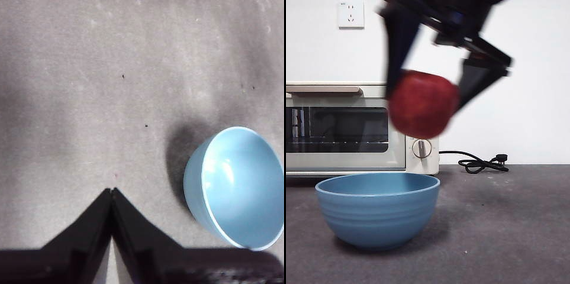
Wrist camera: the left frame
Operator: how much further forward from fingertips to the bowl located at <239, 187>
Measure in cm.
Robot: The bowl located at <239, 187> is 17.3 cm ahead.
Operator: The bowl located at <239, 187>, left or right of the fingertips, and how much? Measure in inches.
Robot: About 5.9 in to the right, I think.
